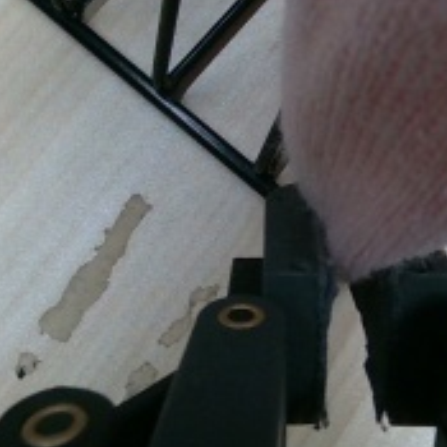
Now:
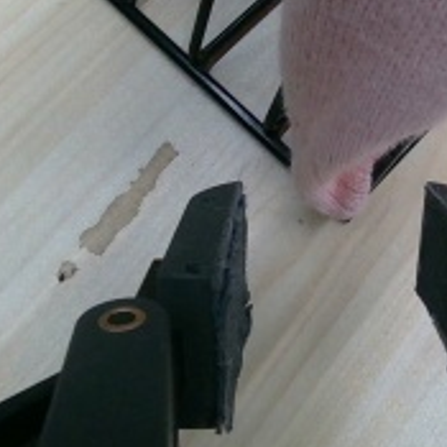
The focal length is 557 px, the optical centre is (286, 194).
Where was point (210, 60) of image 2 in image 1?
[181, 84]
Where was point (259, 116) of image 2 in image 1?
[248, 154]
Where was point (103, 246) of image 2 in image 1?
[68, 330]
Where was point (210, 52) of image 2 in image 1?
[181, 75]
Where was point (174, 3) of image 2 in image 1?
[131, 13]
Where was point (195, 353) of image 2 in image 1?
on the gripper
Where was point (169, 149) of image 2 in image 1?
[140, 203]
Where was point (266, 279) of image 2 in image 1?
hidden
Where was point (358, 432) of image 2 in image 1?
out of view
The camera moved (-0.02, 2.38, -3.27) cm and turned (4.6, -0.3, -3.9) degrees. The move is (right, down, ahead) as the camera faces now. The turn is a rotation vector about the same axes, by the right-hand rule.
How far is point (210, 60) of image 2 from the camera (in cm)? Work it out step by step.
Same point in image 1: (181, 84)
Lens distortion: small
Corrected for the turn = (181, 84) rotated by (-4.6, 0.3, 3.9) degrees = (191, 123)
Disparity in y = 123 − 60 = 63 px
Pixels from centre = 123 − 194 = -71 px
Depth = (focal length × move down − pixels from centre × move ahead) ÷ disparity = (557 × 2.38 − (-71) × (-3.27)) ÷ 63 = (1325.66 − 232.17) ÷ 63 = 1093.49 ÷ 63 = 17.4 cm
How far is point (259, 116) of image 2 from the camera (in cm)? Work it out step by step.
Same point in image 1: (248, 154)
Lens distortion: small
Corrected for the turn = (248, 154) rotated by (-4.6, 0.3, 3.9) degrees = (252, 196)
Disparity in y = 196 − 116 = 80 px
Pixels from centre = 196 − 194 = 2 px
Depth = (focal length × move down − pixels from centre × move ahead) ÷ disparity = (557 × 2.38 − 2 × (-3.27)) ÷ 80 = (1325.66 − (-6.54)) ÷ 80 = 1332.2 ÷ 80 = 16.7 cm
